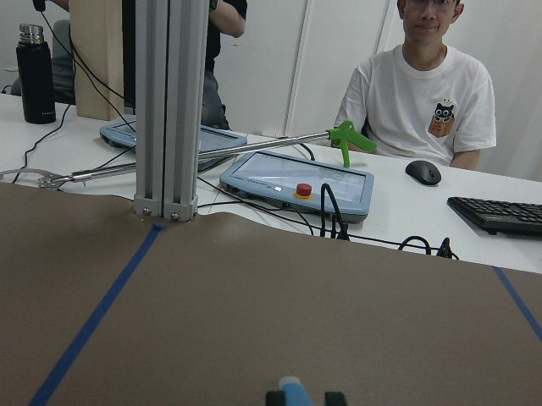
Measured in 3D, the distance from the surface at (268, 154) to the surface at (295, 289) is 57.9 centimeters.
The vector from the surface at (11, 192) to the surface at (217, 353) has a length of 33.6 centimeters.
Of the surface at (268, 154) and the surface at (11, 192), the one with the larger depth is the surface at (268, 154).
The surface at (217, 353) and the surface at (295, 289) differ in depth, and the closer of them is the surface at (217, 353).
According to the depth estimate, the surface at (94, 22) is 95.8 centimeters from the camera.
